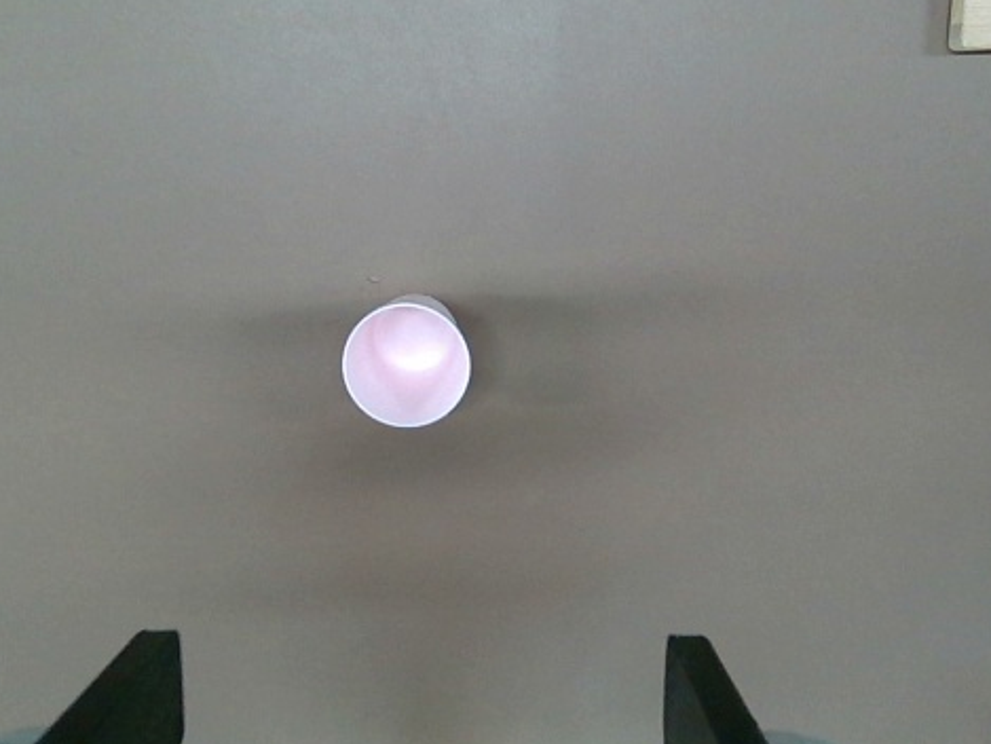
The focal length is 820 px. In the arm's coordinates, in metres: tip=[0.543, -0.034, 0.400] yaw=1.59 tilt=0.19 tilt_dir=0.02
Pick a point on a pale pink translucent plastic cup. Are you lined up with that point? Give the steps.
Pale pink translucent plastic cup: pixel (404, 356)
Spot straight below the gripper: (463, 269)
Gap right in the picture: about -0.040 m
Gap up in the picture: about -0.055 m
Picture right, in the arm's axes = (cos(yaw), sin(yaw)) = (cos(1.59), sin(1.59)) = (-0.019, 1.000)
Picture up, in the arm's axes = (-sin(yaw), cos(yaw)) = (-1.000, -0.019)
Move = gap right * picture right + gap up * picture up = -0.040 * (-0.019, 1.000) + (-0.055) * (-1.000, -0.019) = (0.056, -0.039) m
Goal = tip + move = (0.543, -0.034) + (0.056, -0.039) = (0.599, -0.073) m
Length of the move = sqrt(0.056^2 + (-0.039)^2) = 0.068 m
Lined up (within 0.02 m)? 0.068 >= 0.02, so no
